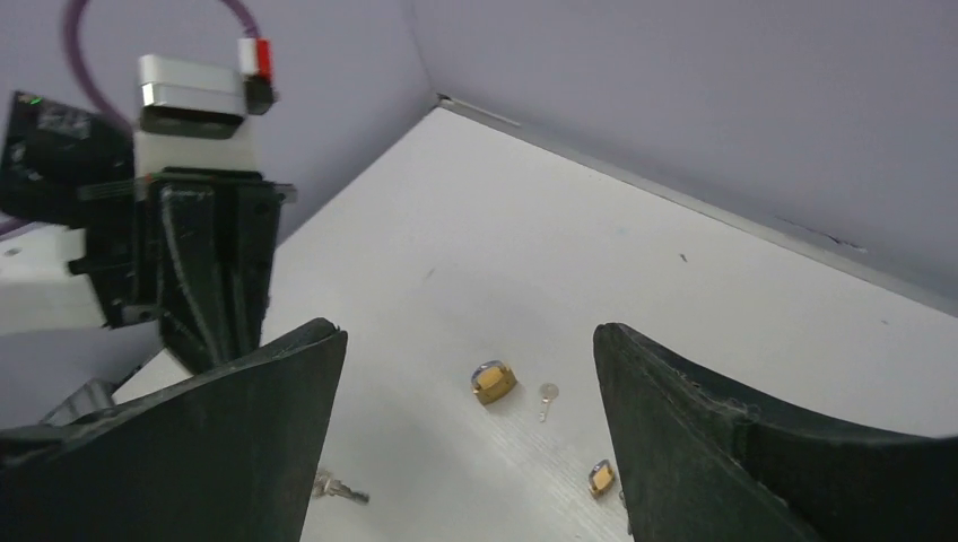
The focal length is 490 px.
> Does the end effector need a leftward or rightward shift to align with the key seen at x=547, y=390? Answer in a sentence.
With the gripper as reference, the key seen at x=547, y=390 sits to the right.
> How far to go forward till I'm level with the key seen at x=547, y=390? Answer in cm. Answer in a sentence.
The gripper's remaining advance to be level with the key seen at x=547, y=390 is 16.1 cm.
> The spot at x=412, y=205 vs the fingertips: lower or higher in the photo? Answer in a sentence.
In the photo, the spot at x=412, y=205 appears higher than the fingertips.
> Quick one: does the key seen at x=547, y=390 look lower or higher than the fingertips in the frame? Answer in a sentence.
In the frame, the key seen at x=547, y=390 appears lower than the fingertips.
